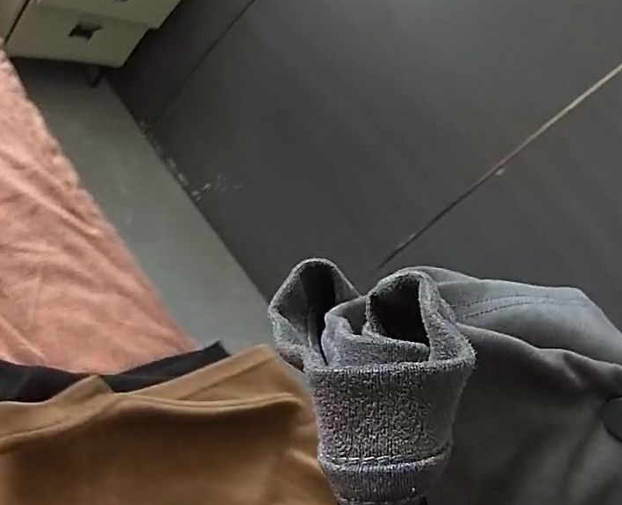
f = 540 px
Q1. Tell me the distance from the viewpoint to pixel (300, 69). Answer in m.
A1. 1.181 m

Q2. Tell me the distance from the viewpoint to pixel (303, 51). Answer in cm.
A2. 117.2 cm

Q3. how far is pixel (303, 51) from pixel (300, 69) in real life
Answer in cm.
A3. 4.4 cm

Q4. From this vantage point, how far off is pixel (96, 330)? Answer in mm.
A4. 354 mm

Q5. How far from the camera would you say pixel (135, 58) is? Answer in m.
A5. 1.364 m

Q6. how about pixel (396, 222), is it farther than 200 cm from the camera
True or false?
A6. false

